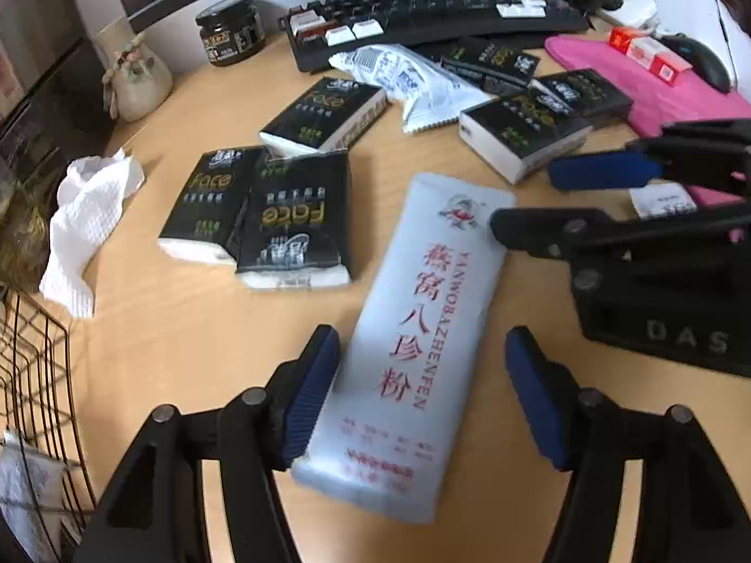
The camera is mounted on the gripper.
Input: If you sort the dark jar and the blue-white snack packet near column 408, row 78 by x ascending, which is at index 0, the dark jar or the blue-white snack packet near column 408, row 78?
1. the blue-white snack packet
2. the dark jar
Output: 2. the dark jar
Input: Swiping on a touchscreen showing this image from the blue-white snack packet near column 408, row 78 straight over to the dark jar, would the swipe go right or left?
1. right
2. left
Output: 2. left
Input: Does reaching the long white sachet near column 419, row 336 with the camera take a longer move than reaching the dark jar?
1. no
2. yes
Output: 1. no
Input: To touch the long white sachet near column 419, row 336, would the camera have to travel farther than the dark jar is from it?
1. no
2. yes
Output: 1. no
